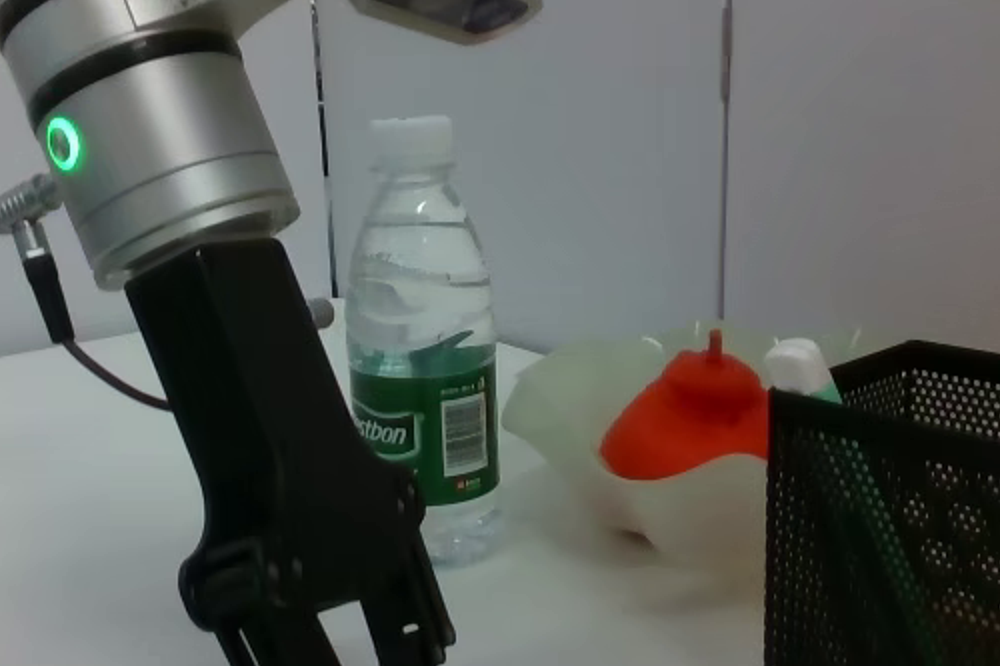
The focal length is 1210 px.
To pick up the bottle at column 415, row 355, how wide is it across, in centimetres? 5.9 cm
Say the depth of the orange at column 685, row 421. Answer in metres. 0.489 m
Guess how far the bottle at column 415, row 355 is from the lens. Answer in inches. 18.1 in
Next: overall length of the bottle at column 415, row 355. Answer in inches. 6.9 in
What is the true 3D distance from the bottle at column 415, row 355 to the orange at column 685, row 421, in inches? 4.6 in
